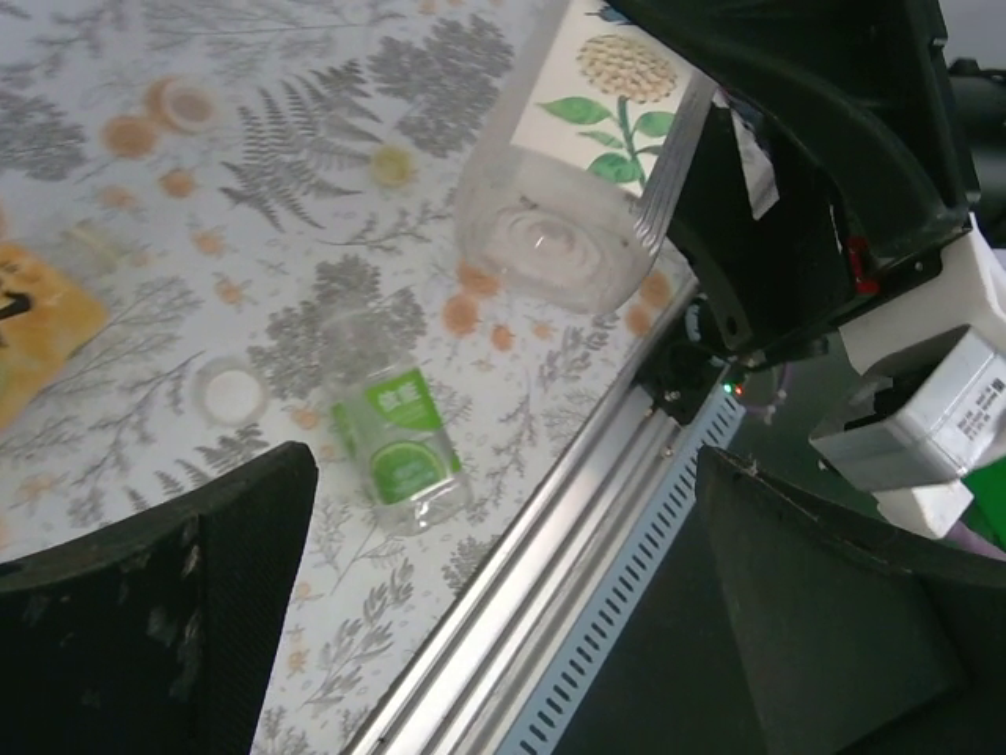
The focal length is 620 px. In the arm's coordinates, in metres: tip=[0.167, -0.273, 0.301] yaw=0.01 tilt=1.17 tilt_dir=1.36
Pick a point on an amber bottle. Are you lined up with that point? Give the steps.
Amber bottle: at (29, 323)
Going straight down, the gripper lands at: (305, 503)
Offset right in the picture ≈ -0.150 m
Offset up in the picture ≈ 0.082 m
Picture right, in the arm's axes = (cos(yaw), sin(yaw)) = (cos(0.01), sin(0.01)) = (1.000, 0.010)
Picture up, in the arm's axes = (-sin(yaw), cos(yaw)) = (-0.010, 1.000)
Move = offset right × picture right + offset up × picture up = -0.150 × (1.000, 0.010) + 0.082 × (-0.010, 1.000) = (-0.151, 0.081) m
Goal = tip + move = (0.167, -0.273) + (-0.151, 0.081) = (0.016, -0.192) m
Length of the move = √((-0.151)² + 0.081²) = 0.171 m
Lined up (within 0.02 m)? 0.171 ≥ 0.02, so no
